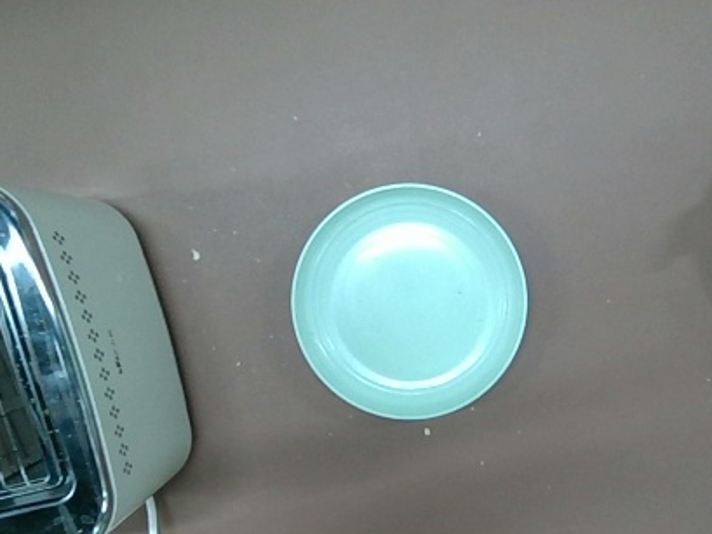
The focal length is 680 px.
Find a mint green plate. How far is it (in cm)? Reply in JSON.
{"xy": [411, 298], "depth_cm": 58.4}
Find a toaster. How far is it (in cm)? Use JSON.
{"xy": [23, 287], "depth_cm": 40.4}
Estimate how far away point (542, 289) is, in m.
0.592
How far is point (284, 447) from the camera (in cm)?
60.7
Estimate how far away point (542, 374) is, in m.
0.602
